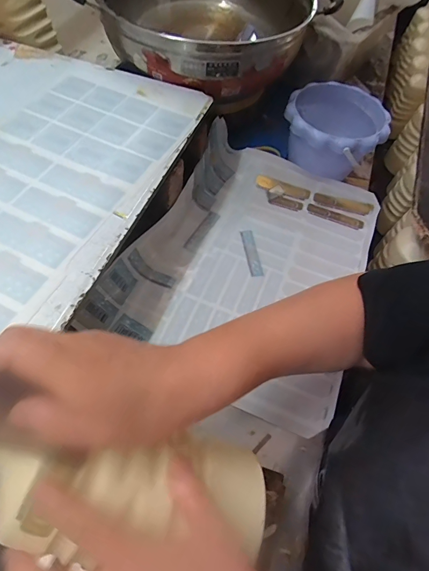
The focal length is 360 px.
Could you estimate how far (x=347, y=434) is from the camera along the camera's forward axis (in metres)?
0.294

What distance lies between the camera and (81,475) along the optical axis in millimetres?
231

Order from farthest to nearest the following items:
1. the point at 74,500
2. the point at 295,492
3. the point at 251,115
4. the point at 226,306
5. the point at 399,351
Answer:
the point at 251,115 > the point at 226,306 > the point at 295,492 > the point at 399,351 > the point at 74,500

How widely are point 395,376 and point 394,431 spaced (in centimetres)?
5.0

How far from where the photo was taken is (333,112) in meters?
0.597

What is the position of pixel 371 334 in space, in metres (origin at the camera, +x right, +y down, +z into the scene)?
(0.144, 0.044, 0.324)

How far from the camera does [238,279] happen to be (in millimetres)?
502

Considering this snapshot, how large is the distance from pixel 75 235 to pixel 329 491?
0.329m

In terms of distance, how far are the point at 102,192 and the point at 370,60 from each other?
2.887 ft

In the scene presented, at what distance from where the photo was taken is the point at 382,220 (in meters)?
0.891

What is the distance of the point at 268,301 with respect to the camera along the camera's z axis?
0.488 metres

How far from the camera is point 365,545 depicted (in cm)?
24.5

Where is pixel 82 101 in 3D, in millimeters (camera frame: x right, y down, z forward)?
(-179, -250, 479)

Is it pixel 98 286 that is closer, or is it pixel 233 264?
pixel 98 286

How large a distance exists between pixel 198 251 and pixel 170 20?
1.281ft

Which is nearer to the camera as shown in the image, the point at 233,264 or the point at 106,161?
the point at 106,161

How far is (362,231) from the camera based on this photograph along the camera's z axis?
1.854 ft

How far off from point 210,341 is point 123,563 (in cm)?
14.8

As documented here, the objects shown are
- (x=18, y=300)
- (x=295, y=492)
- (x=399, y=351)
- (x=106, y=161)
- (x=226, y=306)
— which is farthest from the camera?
(x=226, y=306)

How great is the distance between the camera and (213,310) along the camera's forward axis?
1.551ft

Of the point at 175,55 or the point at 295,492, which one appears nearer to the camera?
the point at 295,492

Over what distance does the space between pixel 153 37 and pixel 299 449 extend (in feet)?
1.761

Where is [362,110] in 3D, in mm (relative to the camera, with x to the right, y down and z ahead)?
(244, -289, 578)
